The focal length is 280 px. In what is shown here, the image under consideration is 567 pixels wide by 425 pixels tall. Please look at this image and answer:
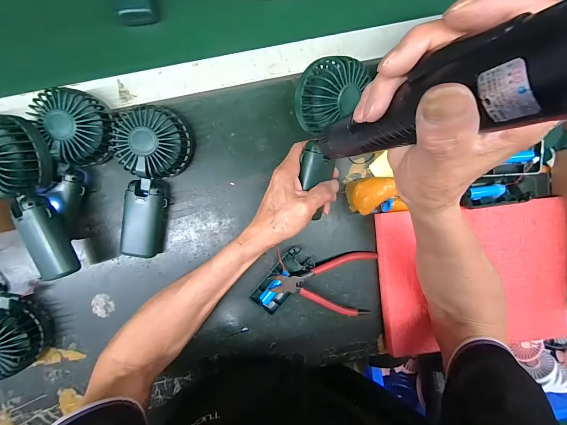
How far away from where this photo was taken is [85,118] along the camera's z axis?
1.034ft

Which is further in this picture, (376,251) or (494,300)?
(376,251)

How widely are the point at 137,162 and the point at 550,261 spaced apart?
54.8cm

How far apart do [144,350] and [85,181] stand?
223 mm

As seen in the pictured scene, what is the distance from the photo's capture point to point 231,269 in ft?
1.06

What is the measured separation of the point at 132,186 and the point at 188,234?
0.294ft

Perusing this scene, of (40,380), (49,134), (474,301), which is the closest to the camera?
(474,301)

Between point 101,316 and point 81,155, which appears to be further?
point 101,316

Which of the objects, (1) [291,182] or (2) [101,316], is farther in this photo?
(2) [101,316]

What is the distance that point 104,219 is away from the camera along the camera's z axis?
366mm

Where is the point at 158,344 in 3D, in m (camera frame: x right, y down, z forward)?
(-0.142, 0.150, 0.315)

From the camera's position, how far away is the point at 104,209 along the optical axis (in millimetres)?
366

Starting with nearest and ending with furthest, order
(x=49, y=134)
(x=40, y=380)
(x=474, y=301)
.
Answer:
(x=474, y=301) < (x=49, y=134) < (x=40, y=380)

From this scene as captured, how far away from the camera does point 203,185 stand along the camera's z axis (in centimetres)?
37.0

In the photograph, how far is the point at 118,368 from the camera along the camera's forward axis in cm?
29.4

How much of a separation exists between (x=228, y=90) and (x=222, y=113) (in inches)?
1.19

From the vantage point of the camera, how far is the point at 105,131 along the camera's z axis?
328mm

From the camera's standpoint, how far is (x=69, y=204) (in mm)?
337

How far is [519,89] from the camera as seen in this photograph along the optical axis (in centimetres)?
10.0

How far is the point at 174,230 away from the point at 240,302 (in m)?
0.13

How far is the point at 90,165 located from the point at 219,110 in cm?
17.4

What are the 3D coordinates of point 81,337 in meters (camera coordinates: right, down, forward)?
(-0.273, 0.169, 0.372)

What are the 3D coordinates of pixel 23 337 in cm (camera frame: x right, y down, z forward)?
(-31.5, 15.2, 33.4)
